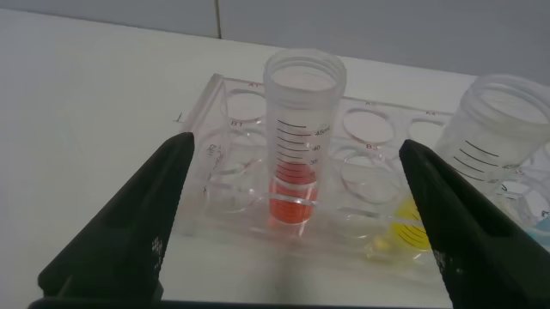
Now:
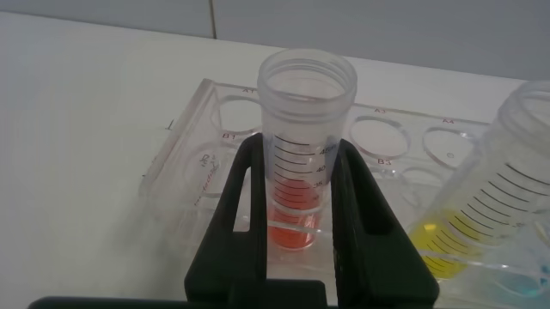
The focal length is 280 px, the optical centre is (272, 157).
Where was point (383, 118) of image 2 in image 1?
[373, 110]
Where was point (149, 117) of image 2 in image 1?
[164, 107]
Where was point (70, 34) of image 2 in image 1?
[86, 32]
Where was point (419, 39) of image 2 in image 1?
[406, 40]
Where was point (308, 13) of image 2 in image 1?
[306, 16]
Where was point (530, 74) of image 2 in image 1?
[504, 73]
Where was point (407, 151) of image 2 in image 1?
[393, 138]
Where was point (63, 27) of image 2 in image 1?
[79, 26]
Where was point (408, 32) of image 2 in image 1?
[396, 34]
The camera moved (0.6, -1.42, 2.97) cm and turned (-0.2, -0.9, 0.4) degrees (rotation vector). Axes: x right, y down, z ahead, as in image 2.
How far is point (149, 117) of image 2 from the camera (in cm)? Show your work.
Match in image 1: (164, 107)
Lens distortion: small
Corrected for the turn = (164, 107) rotated by (0.2, 0.9, -0.4) degrees = (169, 107)
Shift in x = 169 − 149 = 20 px
Pixels from centre = 169 − 272 = -103 px
Depth = (focal length × move right − pixels from centre × move ahead) / shift = (280 × 0.6 − (-103) × 2.97) / 20 = (168 − (-305.91)) / 20 = 473.91 / 20 = 23.7 cm
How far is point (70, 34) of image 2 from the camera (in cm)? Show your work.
Match in image 1: (86, 32)
Lens distortion: small
Corrected for the turn = (86, 32) rotated by (0.2, 0.9, -0.4) degrees = (91, 33)
Shift in x = 91 − 70 = 21 px
Pixels from centre = 91 − 272 = -181 px
Depth = (focal length × move right − pixels from centre × move ahead) / shift = (280 × 0.6 − (-181) × 2.97) / 21 = (168 − (-537.57)) / 21 = 705.57 / 21 = 33.6 cm
